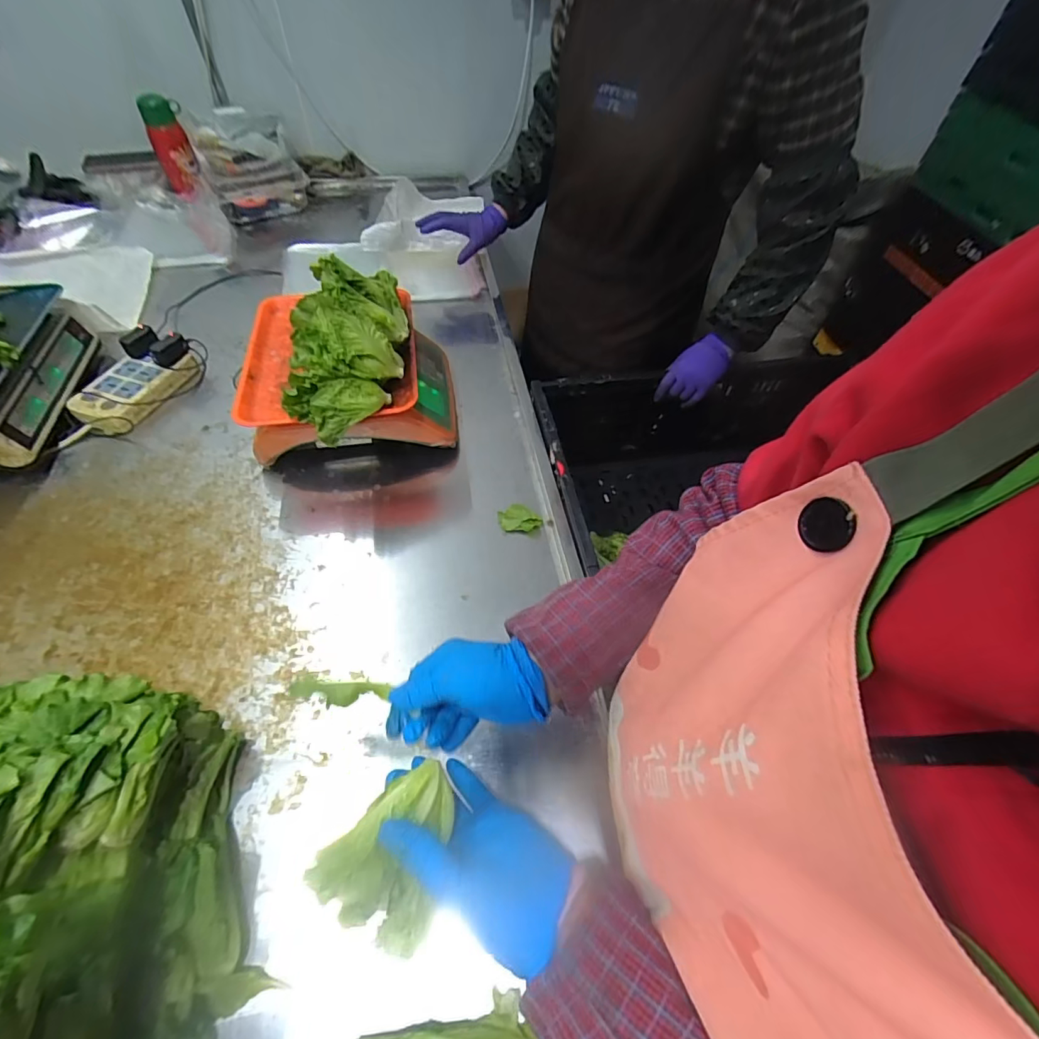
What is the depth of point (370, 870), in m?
0.30
